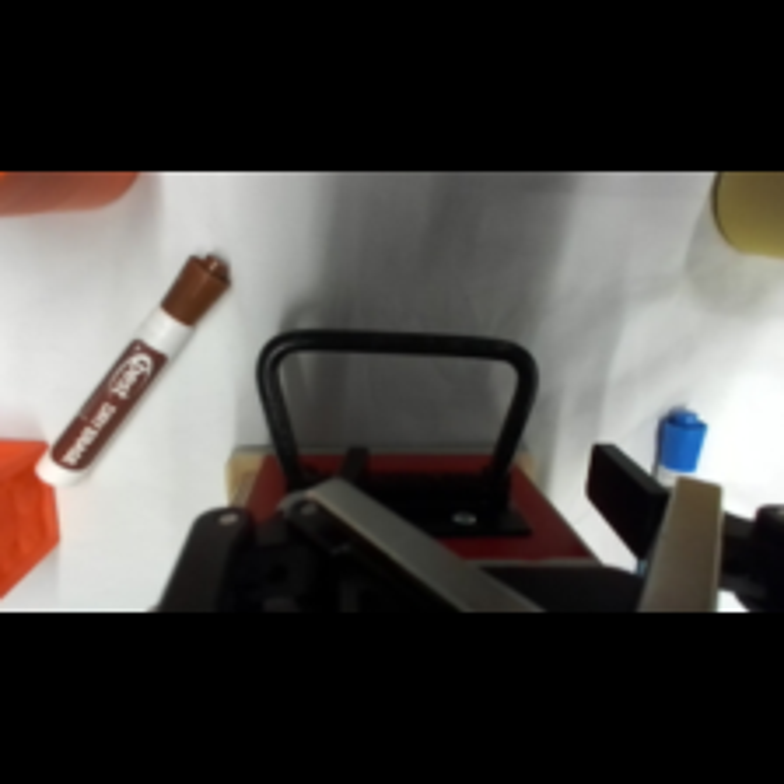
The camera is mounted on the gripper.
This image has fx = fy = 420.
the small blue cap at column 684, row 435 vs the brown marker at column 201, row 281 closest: the brown marker
